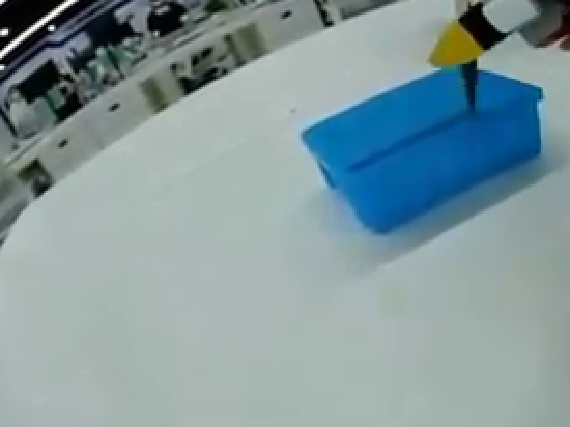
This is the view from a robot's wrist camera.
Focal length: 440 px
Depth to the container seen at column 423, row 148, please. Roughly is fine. Close to 271 millimetres.
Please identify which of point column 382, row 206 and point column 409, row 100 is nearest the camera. Point column 382, row 206 is nearer the lens.
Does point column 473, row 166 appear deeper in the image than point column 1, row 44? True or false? False
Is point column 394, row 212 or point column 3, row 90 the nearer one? Point column 394, row 212 is the nearer one.
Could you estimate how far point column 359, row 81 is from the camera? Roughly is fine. Roughly 589 millimetres from the viewpoint.
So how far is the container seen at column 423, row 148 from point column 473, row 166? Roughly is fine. Somewhere around 48 millimetres.
